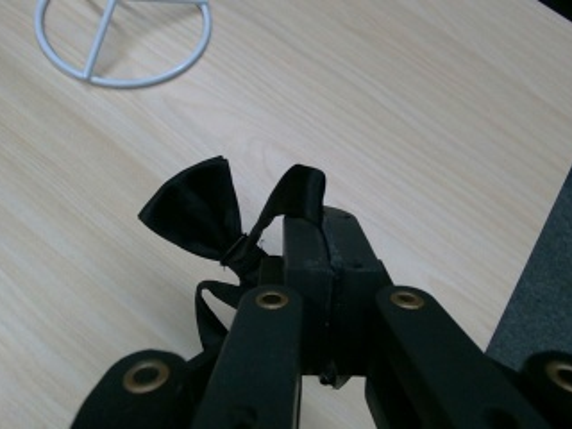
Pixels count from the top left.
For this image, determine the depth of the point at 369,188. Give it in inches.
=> about 11.9 inches
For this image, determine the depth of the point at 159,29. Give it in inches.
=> about 12.7 inches
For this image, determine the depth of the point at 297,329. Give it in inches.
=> about 2.5 inches
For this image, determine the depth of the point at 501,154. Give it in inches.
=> about 13.2 inches
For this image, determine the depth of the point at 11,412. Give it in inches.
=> about 8.5 inches
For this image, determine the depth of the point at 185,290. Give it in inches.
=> about 9.9 inches
